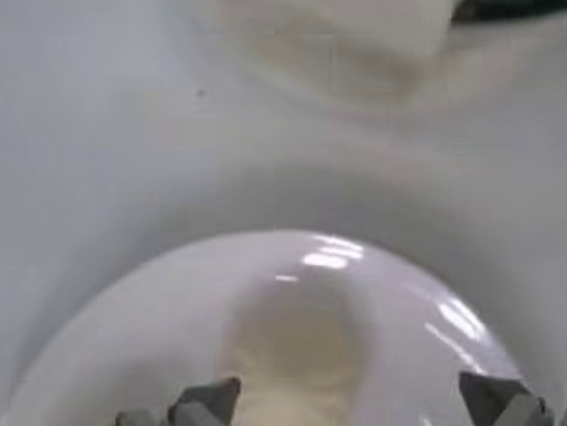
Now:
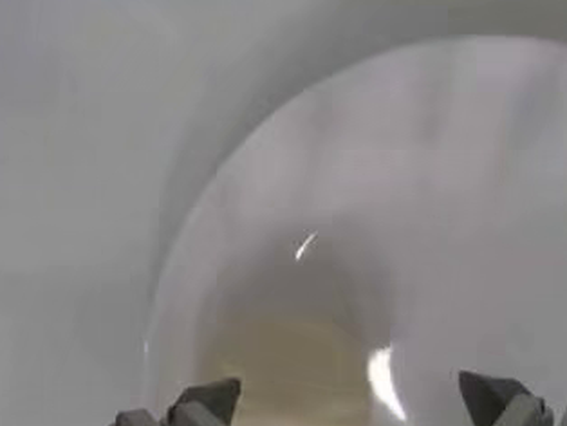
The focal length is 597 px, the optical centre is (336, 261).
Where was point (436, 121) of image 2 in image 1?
[263, 290]
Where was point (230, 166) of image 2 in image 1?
[84, 312]
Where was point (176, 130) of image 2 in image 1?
[49, 270]
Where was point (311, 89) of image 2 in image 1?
[160, 256]
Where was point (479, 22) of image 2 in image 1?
[313, 210]
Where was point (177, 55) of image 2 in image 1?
[61, 208]
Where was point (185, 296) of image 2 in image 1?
[29, 417]
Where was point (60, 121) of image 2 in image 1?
out of view
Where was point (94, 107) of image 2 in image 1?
out of view
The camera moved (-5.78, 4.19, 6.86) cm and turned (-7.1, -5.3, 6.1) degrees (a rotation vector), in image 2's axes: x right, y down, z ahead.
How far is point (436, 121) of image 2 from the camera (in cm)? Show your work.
Match in image 1: (263, 290)
Lens distortion: small
With the camera's turn undone = (263, 290) rotated by (7.1, 5.3, -6.1) degrees = (318, 221)
Shift in x = 318 - 436 = -118 px
Pixels from centre = 318 - 336 = -18 px
Depth = (focal length · move right - pixels from centre · move ahead) / shift = (597 · (-5.78) - (-18) · 6.86) / (-118) = (-3450.66 - (-123.48)) / (-118) = -3327.18 / (-118) = 28.2 cm
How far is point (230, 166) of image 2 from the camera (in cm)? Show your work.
Match in image 1: (84, 312)
Lens distortion: small
With the camera's turn undone = (84, 312) rotated by (7.1, 5.3, -6.1) degrees = (151, 260)
Shift in y = 260 - 166 = 94 px
Pixels from centre = 260 - 261 = -1 px
Depth = (focal length · move down - pixels from centre · move ahead) / shift = (597 · 4.19 - (-1) · 6.86) / 94 = (2501.43 - (-6.86)) / 94 = 2508.29 / 94 = 26.7 cm
